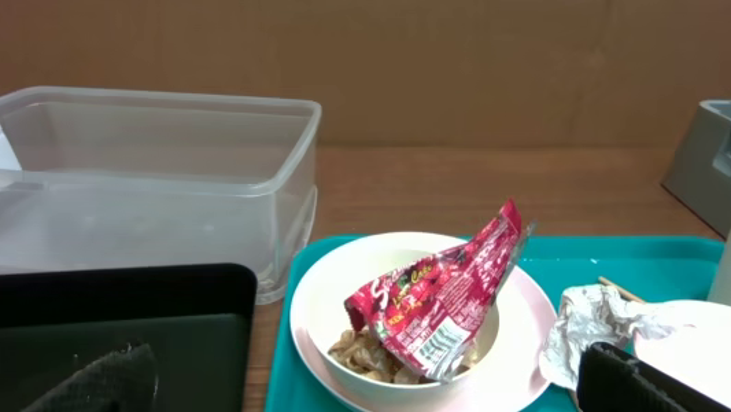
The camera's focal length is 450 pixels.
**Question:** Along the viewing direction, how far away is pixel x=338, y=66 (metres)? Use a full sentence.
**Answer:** Seen from the camera, pixel x=338, y=66 lies at a depth of 0.570 meters.

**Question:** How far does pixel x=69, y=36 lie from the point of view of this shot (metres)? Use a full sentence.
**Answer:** Pixel x=69, y=36 sits 0.544 meters from the camera.

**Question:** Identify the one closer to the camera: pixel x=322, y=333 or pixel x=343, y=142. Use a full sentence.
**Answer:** Comparing pixel x=322, y=333 and pixel x=343, y=142, the smaller distance from the camera belongs to pixel x=322, y=333.

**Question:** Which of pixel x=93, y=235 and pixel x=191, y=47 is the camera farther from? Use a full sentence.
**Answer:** Of pixel x=93, y=235 and pixel x=191, y=47, the more remote from the camera is pixel x=191, y=47.

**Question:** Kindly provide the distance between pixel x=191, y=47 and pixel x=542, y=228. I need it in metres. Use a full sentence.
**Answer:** The distance separating pixel x=191, y=47 and pixel x=542, y=228 is roughly 0.465 meters.

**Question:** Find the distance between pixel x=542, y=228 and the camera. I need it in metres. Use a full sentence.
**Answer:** Pixel x=542, y=228 is at a depth of 0.447 meters.

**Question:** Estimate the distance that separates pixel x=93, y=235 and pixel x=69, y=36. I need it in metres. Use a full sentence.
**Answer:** The distance from pixel x=93, y=235 to pixel x=69, y=36 is 0.352 meters.

